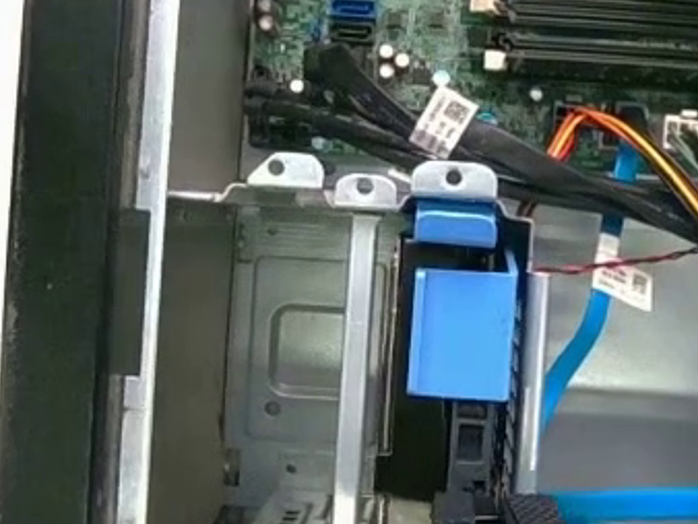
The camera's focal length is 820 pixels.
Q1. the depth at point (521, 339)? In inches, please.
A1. 6.9 in

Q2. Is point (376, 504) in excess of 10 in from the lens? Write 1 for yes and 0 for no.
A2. 0

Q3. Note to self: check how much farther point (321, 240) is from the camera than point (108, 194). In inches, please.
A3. 6.6 in

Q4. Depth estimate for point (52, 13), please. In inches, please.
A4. 6.1 in

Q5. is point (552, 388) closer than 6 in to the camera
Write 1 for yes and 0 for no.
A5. 0

